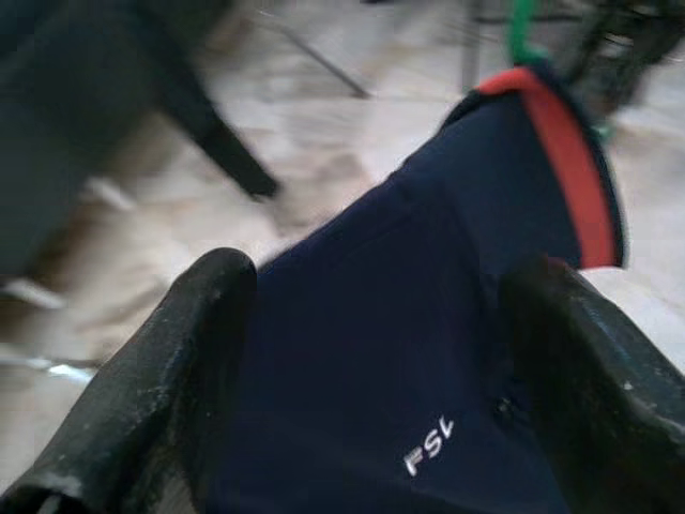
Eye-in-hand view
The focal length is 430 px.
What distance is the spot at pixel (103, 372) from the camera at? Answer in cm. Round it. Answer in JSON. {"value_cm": 6}
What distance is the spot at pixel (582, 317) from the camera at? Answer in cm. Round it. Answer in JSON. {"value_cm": 7}
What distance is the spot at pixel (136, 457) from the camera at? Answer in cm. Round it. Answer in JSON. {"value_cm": 6}
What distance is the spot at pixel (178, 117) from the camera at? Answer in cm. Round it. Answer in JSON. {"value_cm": 97}
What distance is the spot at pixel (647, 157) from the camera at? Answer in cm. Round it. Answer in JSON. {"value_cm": 95}
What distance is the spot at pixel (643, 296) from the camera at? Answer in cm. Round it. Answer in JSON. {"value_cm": 85}
